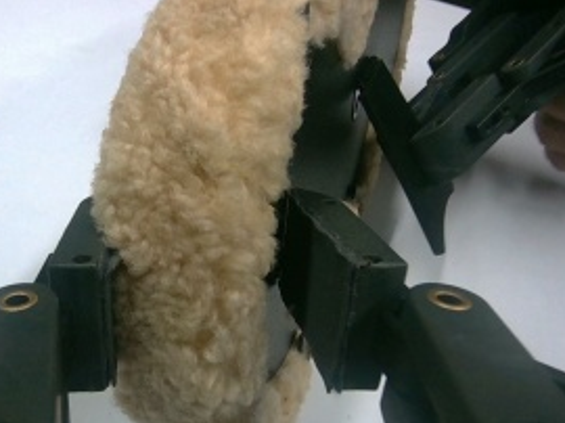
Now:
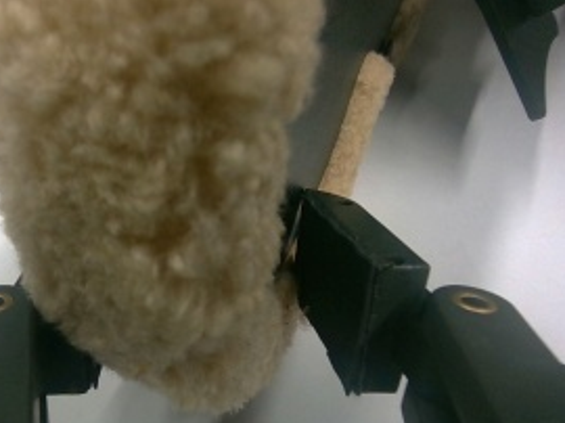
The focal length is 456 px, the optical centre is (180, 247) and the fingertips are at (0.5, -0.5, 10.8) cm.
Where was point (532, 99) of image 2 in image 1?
[435, 239]
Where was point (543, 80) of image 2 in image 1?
[442, 227]
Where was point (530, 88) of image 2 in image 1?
[433, 232]
